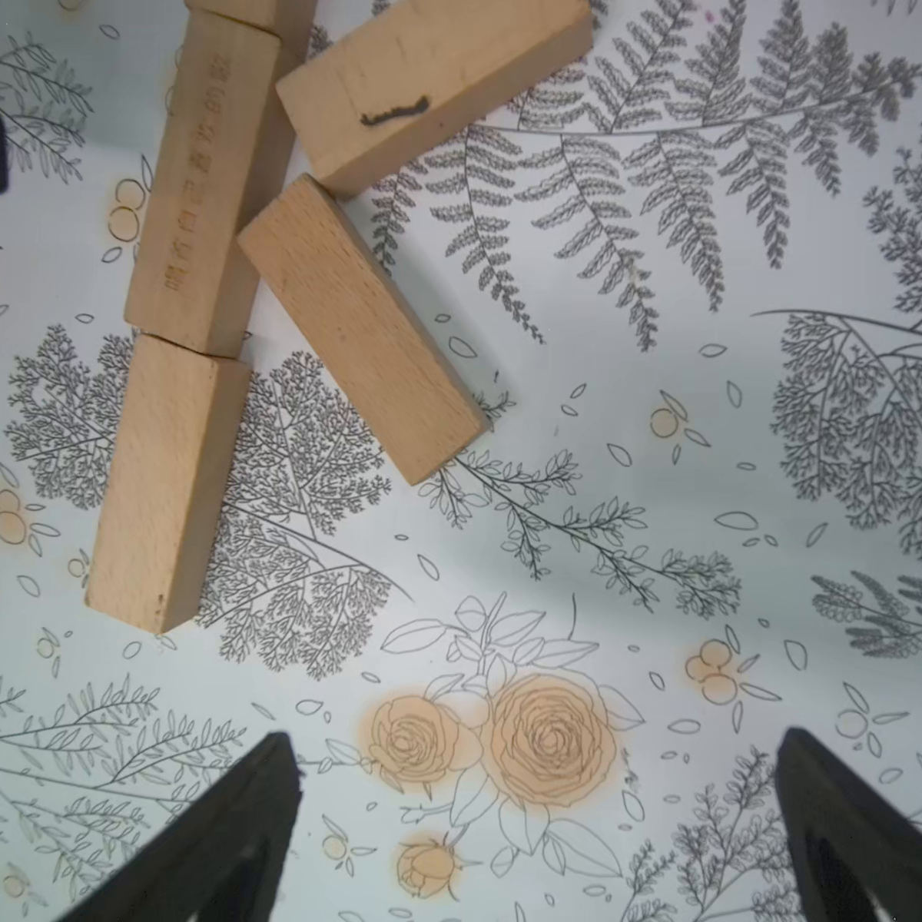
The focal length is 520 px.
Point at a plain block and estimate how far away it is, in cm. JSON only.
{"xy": [346, 305], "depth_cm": 13.4}
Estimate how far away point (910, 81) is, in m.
0.127
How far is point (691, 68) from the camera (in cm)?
13.2
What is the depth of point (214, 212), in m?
0.134
